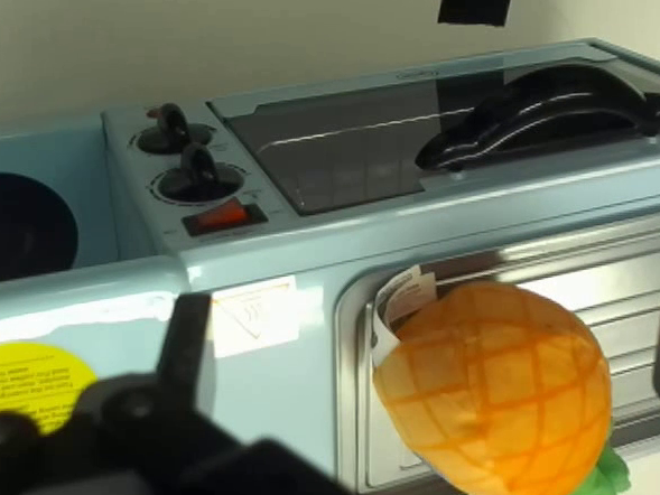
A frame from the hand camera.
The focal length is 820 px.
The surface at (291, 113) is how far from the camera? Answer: 44.3 cm
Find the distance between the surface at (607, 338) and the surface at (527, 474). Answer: 10.8 cm
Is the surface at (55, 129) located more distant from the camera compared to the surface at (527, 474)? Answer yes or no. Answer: yes
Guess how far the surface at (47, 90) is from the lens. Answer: 45.6 cm
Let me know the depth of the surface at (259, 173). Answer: 36.4 cm
